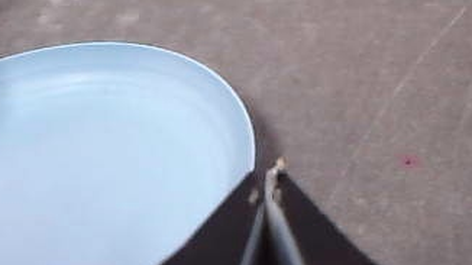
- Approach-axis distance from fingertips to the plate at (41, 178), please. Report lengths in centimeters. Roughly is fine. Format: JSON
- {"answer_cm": 15}
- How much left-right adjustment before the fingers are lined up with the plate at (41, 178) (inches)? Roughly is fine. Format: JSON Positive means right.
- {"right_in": -4}
